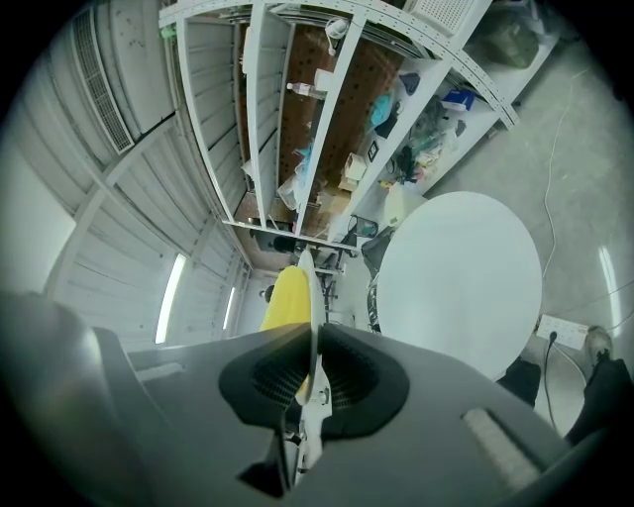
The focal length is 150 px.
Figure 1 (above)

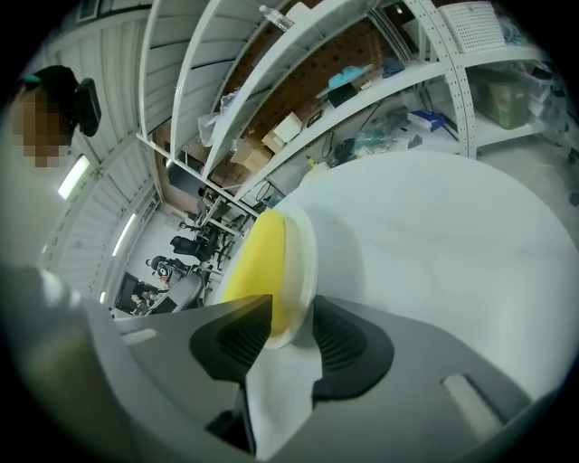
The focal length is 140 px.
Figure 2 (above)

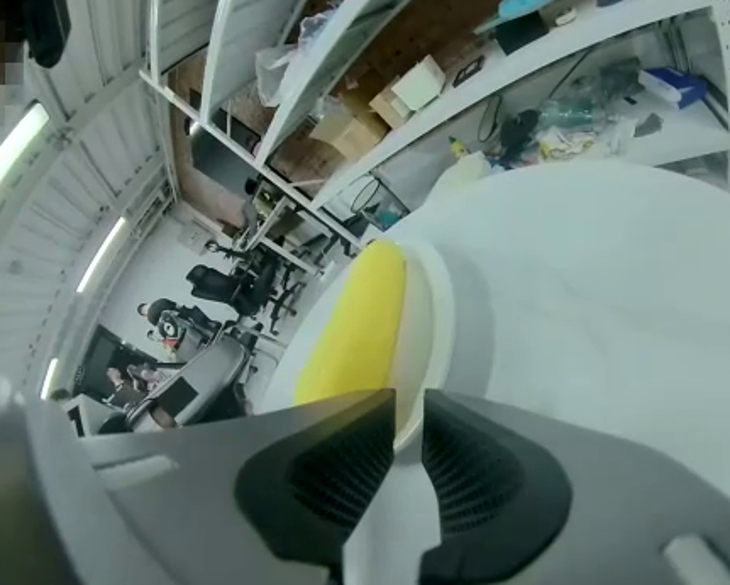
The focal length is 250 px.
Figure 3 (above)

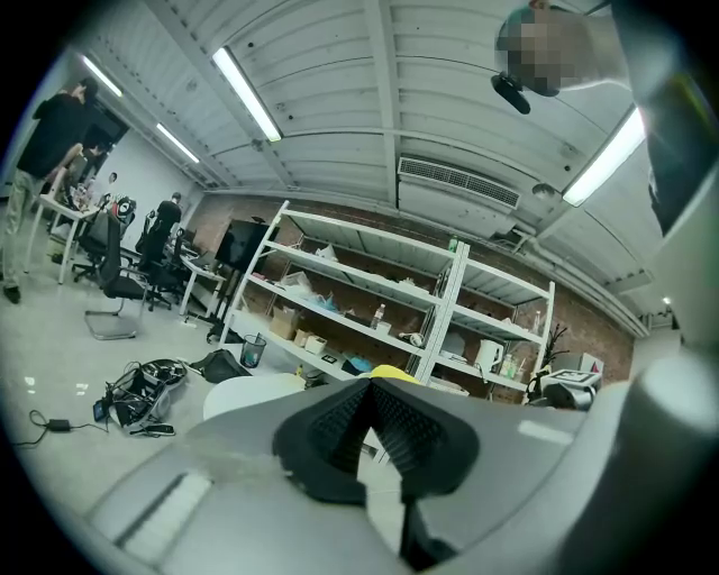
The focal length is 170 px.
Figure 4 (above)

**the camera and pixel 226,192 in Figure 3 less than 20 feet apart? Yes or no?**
yes

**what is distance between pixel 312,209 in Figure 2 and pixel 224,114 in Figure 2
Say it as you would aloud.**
three feet

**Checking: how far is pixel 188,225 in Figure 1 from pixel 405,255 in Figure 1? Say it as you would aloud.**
ten feet

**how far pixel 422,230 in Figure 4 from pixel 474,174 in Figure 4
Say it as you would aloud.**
three feet

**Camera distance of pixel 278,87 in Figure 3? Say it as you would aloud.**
three feet

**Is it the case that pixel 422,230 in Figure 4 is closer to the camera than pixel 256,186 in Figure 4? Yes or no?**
yes

